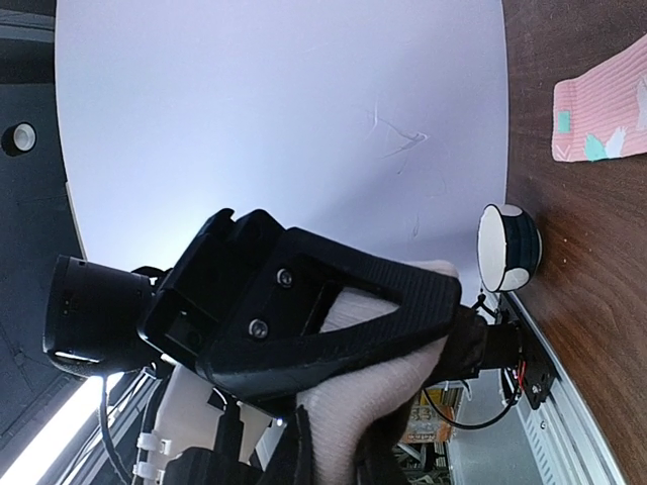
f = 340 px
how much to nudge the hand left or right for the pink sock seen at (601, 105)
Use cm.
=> right: 23.4 cm
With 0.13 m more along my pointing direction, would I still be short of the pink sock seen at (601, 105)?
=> yes
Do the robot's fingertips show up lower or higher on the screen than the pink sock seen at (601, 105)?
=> lower
